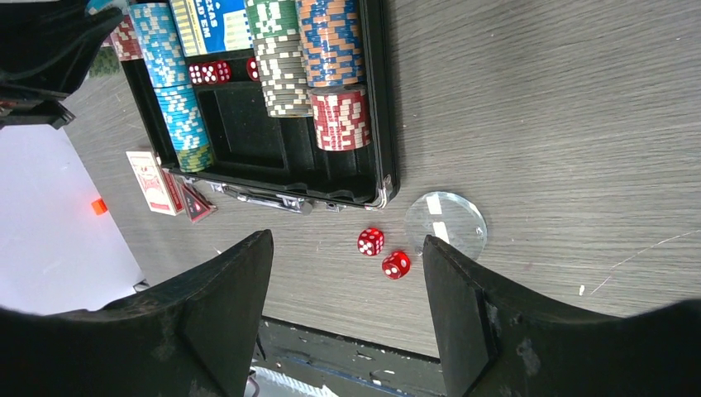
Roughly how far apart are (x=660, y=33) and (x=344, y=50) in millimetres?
159

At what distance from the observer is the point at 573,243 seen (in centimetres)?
23.0

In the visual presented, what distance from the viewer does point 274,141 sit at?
0.329 meters

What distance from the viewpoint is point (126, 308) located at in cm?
6.8

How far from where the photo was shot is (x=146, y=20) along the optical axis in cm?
29.9

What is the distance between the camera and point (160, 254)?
61.9 centimetres

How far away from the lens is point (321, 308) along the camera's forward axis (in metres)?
0.418

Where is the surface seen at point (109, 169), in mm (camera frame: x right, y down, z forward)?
(-400, -50, 583)

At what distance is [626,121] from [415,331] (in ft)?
0.811

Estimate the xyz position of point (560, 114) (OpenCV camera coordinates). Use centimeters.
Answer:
(11.9, -4.9, 20.4)

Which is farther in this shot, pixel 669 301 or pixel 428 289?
pixel 669 301

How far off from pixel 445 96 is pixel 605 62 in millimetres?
87

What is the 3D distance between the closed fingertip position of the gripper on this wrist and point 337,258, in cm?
21.9

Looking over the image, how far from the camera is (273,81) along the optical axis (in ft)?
0.813

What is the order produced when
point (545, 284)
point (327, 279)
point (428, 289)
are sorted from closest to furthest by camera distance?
point (428, 289), point (545, 284), point (327, 279)

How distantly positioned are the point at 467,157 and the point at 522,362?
0.198 meters

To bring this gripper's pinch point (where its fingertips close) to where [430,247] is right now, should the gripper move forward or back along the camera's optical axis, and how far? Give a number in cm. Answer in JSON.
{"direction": "back", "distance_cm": 1.9}

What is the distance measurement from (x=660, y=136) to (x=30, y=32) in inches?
15.25

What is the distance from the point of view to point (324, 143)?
0.804 ft

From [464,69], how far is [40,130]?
76.6cm

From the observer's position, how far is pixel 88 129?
22.19 inches

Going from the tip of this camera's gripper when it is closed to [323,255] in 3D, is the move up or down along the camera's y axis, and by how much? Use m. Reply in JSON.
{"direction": "down", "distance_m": 0.041}

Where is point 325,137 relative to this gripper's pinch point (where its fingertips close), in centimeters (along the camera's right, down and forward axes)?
(-1.5, -5.9, 9.3)

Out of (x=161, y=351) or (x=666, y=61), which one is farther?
(x=666, y=61)

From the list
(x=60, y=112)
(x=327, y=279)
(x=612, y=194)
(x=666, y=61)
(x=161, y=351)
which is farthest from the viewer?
(x=327, y=279)

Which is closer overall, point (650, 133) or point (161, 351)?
point (161, 351)

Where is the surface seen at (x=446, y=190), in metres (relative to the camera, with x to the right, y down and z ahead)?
(0.070, -0.007, 0.264)
